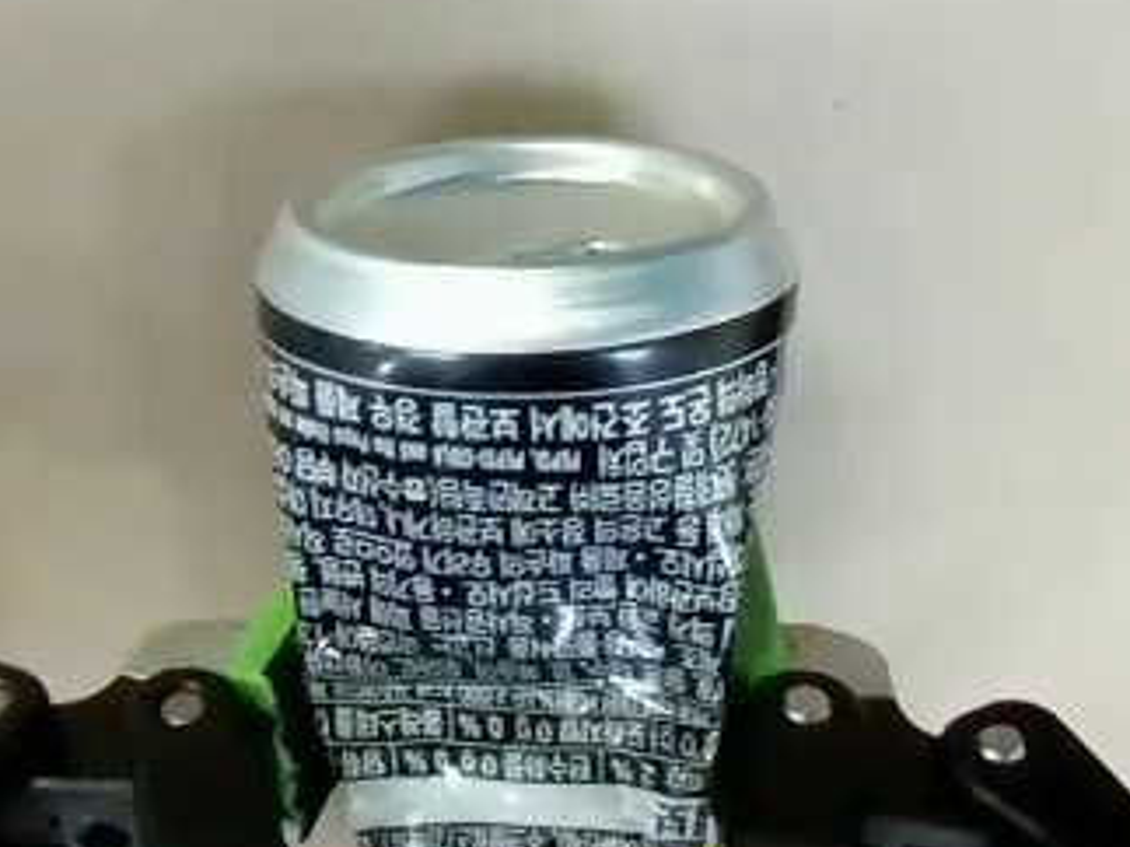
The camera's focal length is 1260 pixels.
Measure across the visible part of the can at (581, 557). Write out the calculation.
Real size ~ 3.8 cm
Edges: (293, 570), (748, 551)
Size in pixels = sqrt((748 - 293)**2 + (570 - 551)**2) = 455 px
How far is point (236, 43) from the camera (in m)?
0.131
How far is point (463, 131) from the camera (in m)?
0.137
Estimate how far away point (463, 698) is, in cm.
10.4
